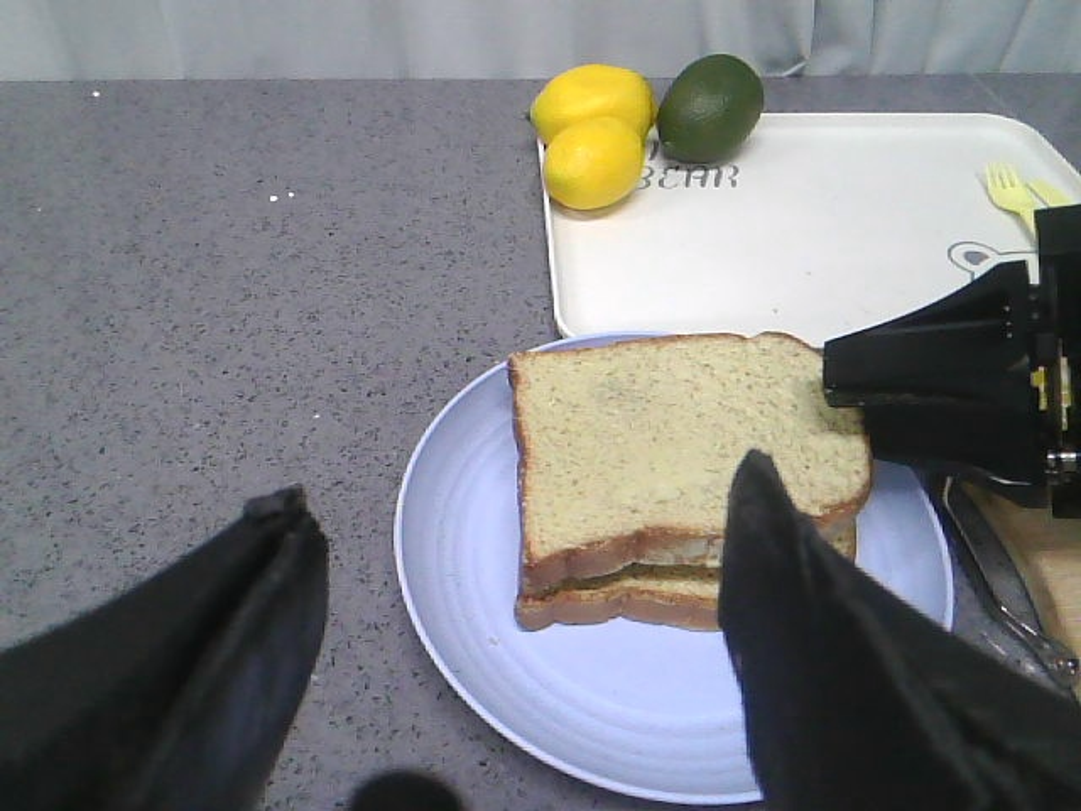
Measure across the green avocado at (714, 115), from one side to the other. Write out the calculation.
Actual size ≈ 6.2 cm
Opposite edges: (671, 86), (746, 136)
Size in the image = √((746 − 671)² + (136 − 86)²) = 90 px
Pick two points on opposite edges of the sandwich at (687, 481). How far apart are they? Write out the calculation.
Actual size ≈ 14.1 cm
Opposite edges: (519, 486), (870, 477)
Size in the image = √((870 − 519)² + (486 − 477)²) = 351 px
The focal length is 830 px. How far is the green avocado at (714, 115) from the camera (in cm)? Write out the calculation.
Depth = focal length × actual size ÷ size in the image = 830 × 6.2 ÷ 90 = 57.2 cm
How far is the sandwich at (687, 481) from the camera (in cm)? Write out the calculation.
Depth = focal length × actual size ÷ size in the image = 830 × 14.1 ÷ 351 = 33.3 cm
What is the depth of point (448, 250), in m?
0.523
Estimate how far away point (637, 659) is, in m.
0.327
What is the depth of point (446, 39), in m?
0.677
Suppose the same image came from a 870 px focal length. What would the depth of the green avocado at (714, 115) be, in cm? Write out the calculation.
Depth = focal length × actual size ÷ size in the image = 870 × 6.2 ÷ 90 = 59.9 cm
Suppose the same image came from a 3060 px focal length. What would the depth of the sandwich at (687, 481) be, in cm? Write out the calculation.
Depth = focal length × actual size ÷ size in the image = 3060 × 14.1 ÷ 351 = 122.9 cm
